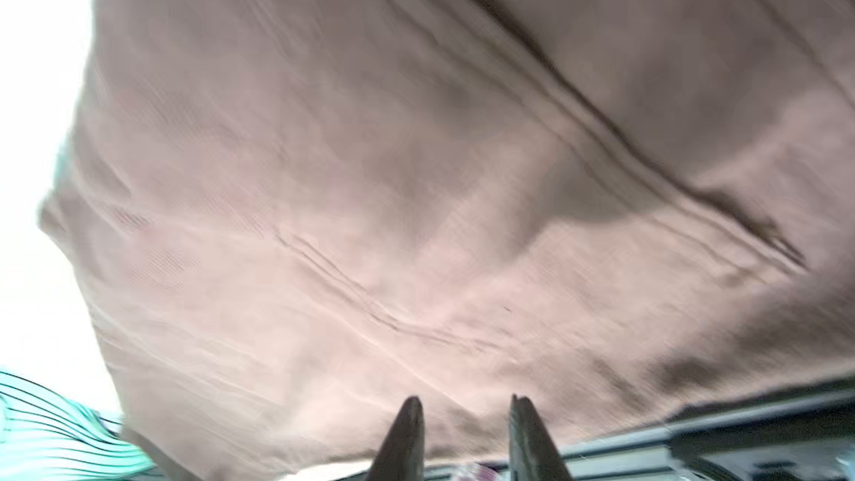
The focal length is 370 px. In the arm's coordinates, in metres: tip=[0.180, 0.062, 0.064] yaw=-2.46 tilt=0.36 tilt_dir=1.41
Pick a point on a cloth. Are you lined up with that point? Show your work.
Cloth: pixel (559, 140)
Spot straight below the gripper: (495, 275)
Error right in the image ≈ 0.013 m
Error up in the image ≈ 0.050 m
Image right, in the arm's axes = (cos(yaw), sin(yaw)) = (cos(-2.46), sin(-2.46)) = (-0.777, -0.630)
Image up, in the arm's axes = (-sin(yaw), cos(yaw)) = (0.630, -0.777)
Move = error right × image right + error up × image up = 0.013 × (-0.777, -0.630) + 0.050 × (0.630, -0.777) = (0.021, -0.047) m
Target = tip + move = (0.180, 0.062) + (0.021, -0.047) = (0.201, 0.015) m
Length of the move = √(0.021² + (-0.047)²) = 0.051 m
Lined up (within 0.02 m)? 0.051 ≥ 0.02, so no
